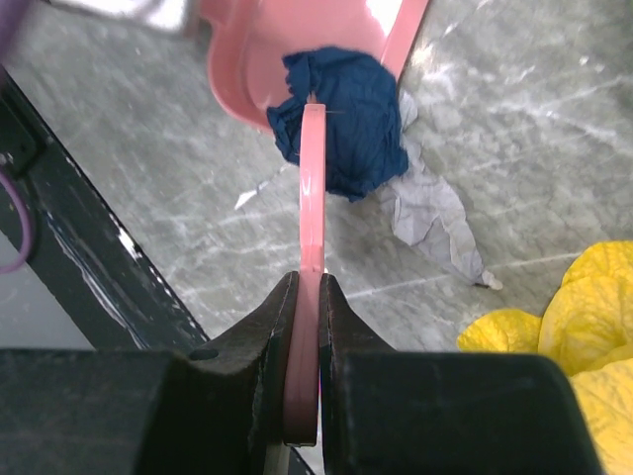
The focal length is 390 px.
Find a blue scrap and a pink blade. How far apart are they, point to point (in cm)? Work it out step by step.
Blue scrap: at (354, 86), depth ≈ 25.7 cm
Pink blade: at (313, 197), depth ≈ 14.9 cm
Gap across the image ≈ 8.7 cm
Depth gap = 25.7 - 14.9 = 10.8 cm
Distance = √(gap across the image² + depth gap²) = √(8.7² + 10.8²) = 13.9 cm
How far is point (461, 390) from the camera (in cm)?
3.1
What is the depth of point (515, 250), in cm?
27.9
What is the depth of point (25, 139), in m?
0.352
